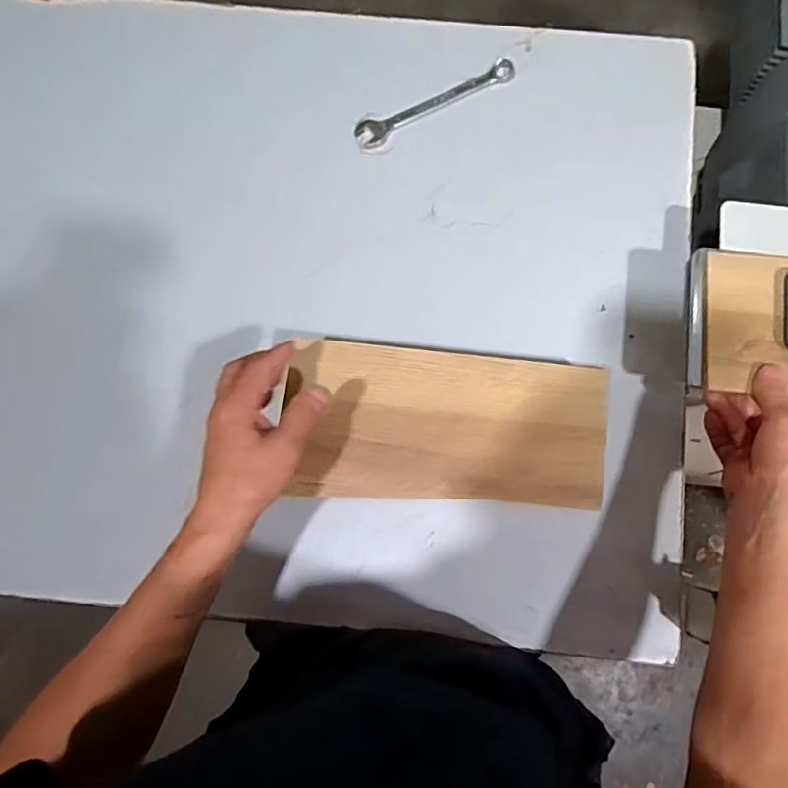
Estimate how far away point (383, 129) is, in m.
0.67
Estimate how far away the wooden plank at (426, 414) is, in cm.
54.4
